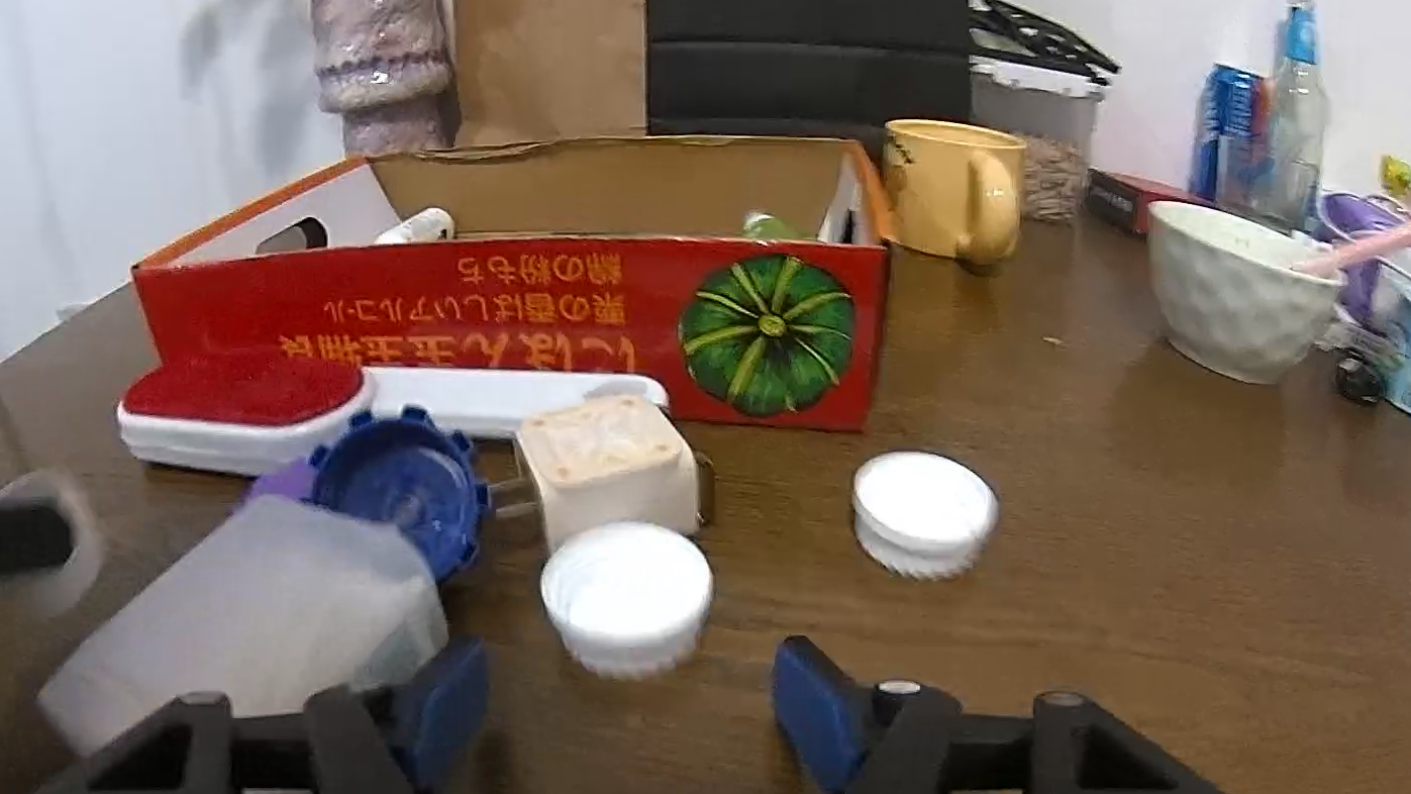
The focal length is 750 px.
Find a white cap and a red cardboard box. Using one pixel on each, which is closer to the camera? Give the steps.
White cap: at (626, 594), depth ≈ 17.4 cm
Red cardboard box: at (604, 257), depth ≈ 24.3 cm
Comparison: 17.4 < 24.3
Answer: white cap
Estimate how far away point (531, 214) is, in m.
0.475
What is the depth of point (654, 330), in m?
0.256
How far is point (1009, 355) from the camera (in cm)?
31.5
